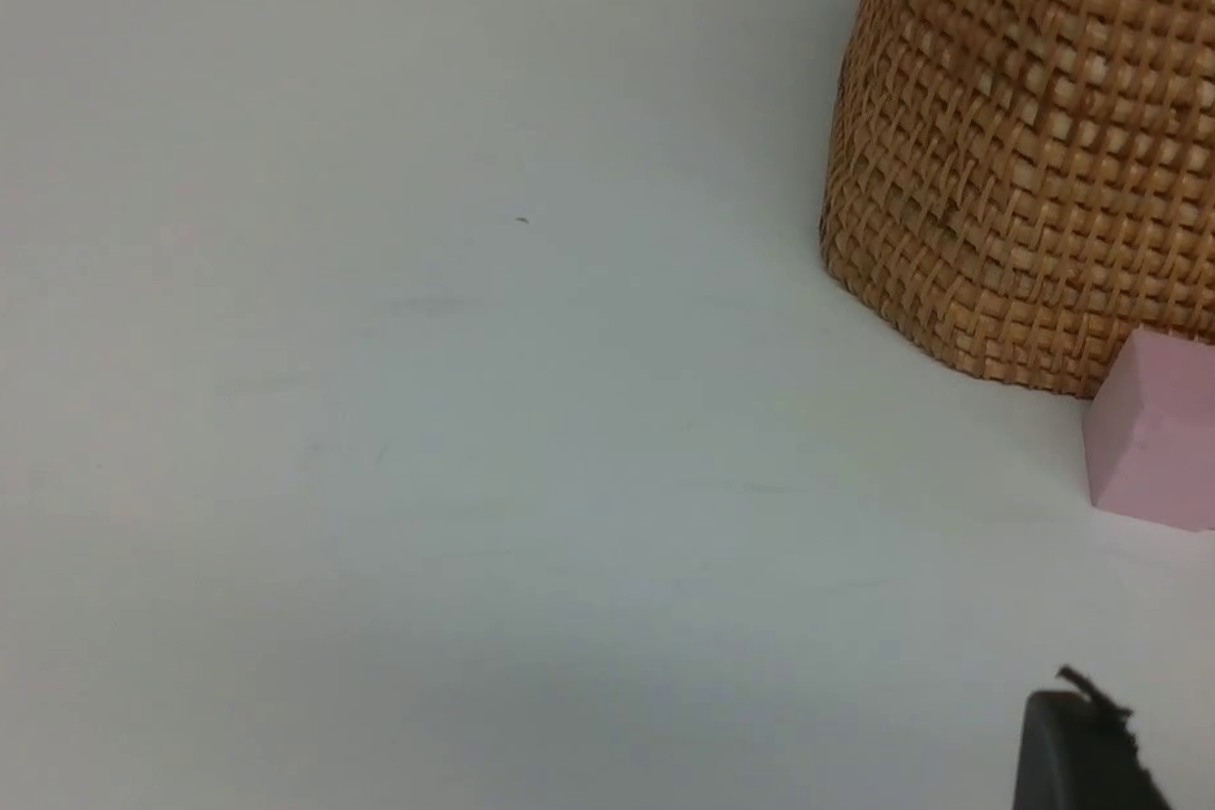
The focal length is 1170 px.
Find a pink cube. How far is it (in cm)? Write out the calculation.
Location: (1180, 431)
Opposite edges: (1160, 523), (1203, 344)
Apparent size = √((1203 − 1160)² + (523 − 344)²) = 184 px
Real size ≈ 4.8 cm
Depth = focal length × real size ÷ apparent size = 1170 × 4.8 ÷ 184 = 30.5 cm
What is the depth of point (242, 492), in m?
0.263
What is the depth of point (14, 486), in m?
0.254
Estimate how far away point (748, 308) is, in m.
0.346
